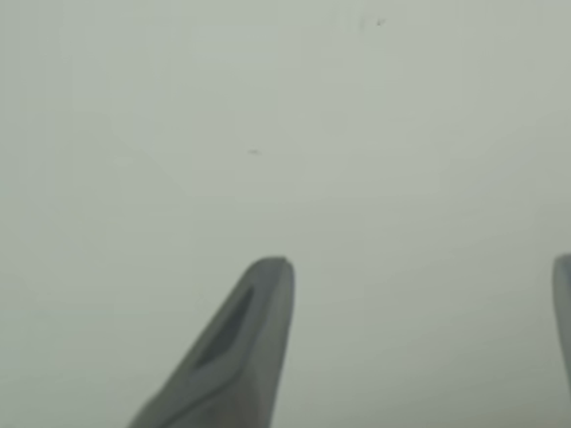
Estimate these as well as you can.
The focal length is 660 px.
Of point (x=204, y=411) and point (x=42, y=58), which one is farther from the camera?
A. point (x=204, y=411) B. point (x=42, y=58)
Answer: B. point (x=42, y=58)
Depth to point (x=482, y=391), please.
A. 29 cm B. 41 cm C. 59 cm
Answer: C. 59 cm
Is point (x=324, y=31) less than 80 cm from the camera?
A. No B. Yes
Answer: B. Yes
distance camera point (x=372, y=239)
A. 28 cm B. 56 cm
Answer: B. 56 cm
the depth at point (x=493, y=105)?
A. 25 cm B. 52 cm C. 13 cm
Answer: B. 52 cm
From where this photo was taken, how far away is point (x=497, y=270)?
A. 234 cm B. 27 cm C. 56 cm D. 114 cm
Answer: C. 56 cm
